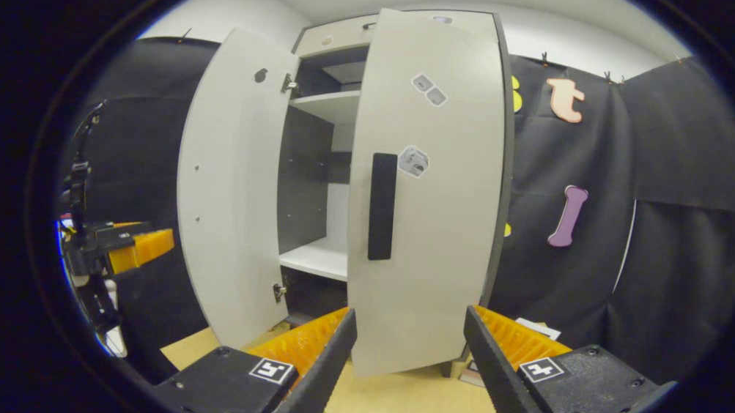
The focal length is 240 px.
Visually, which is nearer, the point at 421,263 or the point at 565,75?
the point at 421,263

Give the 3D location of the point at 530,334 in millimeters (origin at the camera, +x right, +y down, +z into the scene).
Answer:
(79, 73, 79)

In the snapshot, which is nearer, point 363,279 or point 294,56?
point 363,279

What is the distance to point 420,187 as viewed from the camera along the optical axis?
0.33m

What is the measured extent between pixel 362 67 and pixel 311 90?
0.17 meters

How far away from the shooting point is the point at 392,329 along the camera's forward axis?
1.151ft

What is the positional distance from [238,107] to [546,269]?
1.20m

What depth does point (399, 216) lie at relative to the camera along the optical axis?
13.06 inches

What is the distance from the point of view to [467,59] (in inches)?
12.58

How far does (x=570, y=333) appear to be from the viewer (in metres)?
0.66

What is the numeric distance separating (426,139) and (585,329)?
1299 millimetres

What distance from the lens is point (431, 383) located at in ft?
1.56

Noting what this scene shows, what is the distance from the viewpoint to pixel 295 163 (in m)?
0.59

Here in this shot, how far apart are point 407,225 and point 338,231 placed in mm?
468

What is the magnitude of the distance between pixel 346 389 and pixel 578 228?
3.588ft

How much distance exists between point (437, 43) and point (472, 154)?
0.799ft

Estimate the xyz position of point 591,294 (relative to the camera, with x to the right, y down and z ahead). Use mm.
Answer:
(1002, 447, 625)

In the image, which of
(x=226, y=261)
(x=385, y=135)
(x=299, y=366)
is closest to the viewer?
(x=299, y=366)

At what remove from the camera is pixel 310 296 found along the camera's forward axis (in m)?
0.72

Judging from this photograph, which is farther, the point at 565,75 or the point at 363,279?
the point at 565,75

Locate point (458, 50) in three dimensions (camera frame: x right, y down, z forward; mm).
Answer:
(148, -331, 314)

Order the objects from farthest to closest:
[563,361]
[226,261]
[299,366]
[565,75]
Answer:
1. [565,75]
2. [226,261]
3. [299,366]
4. [563,361]

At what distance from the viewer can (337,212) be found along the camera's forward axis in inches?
30.19
